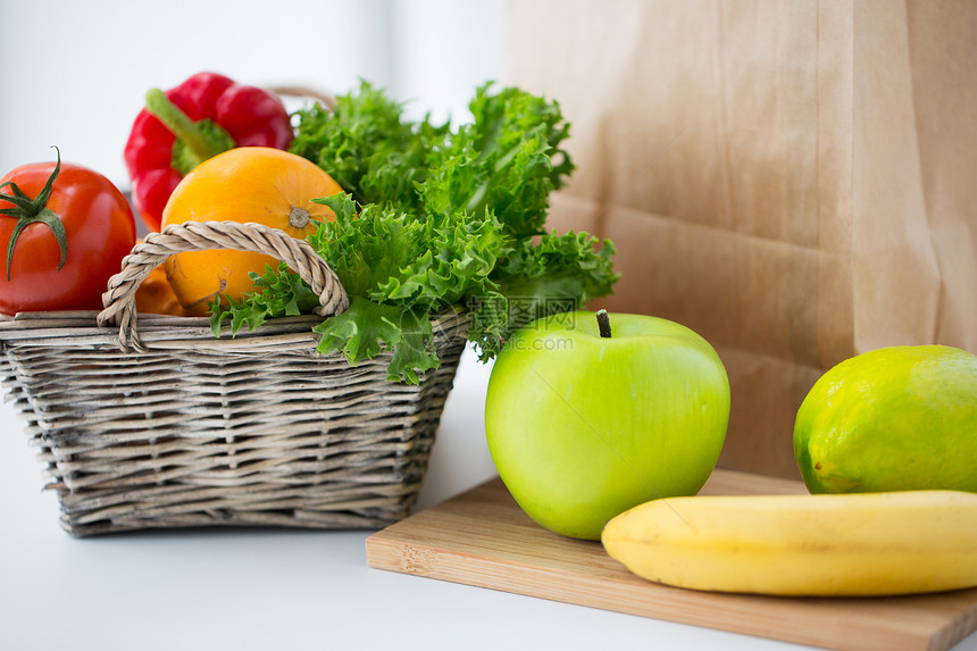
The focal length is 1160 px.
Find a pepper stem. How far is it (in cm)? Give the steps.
Location: (188, 132)
Endpoints: (145, 94), (214, 156)
Size in the image = sqrt((214 - 145)^2 + (156 - 94)^2) = 93 px
Real size: about 4.6 cm
Distance = focal length * real size / size in the image = 1160 * 4.6 / 93 = 57.4 cm
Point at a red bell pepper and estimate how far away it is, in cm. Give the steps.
Location: (197, 134)
Endpoints: (128, 173), (270, 92)
Size in the image = sqrt((270 - 128)^2 + (173 - 92)^2) = 163 px
Real size: about 8.3 cm
Distance = focal length * real size / size in the image = 1160 * 8.3 / 163 = 59.1 cm
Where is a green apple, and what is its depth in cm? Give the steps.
Location: (603, 417)
Endpoints: (490, 449), (726, 381)
Size in the image = sqrt((726 - 490)^2 + (449 - 381)^2) = 246 px
Real size: about 9.0 cm
Distance = focal length * real size / size in the image = 1160 * 9.0 / 246 = 42.4 cm
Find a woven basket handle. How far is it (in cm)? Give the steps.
Location: (205, 242)
Endpoints: (109, 278), (318, 256)
Size in the image = sqrt((318 - 109)^2 + (278 - 256)^2) = 210 px
Real size: about 7.4 cm
Distance = focal length * real size / size in the image = 1160 * 7.4 / 210 = 40.9 cm
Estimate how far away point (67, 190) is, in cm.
45.6
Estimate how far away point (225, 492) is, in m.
0.466
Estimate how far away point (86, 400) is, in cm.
45.3
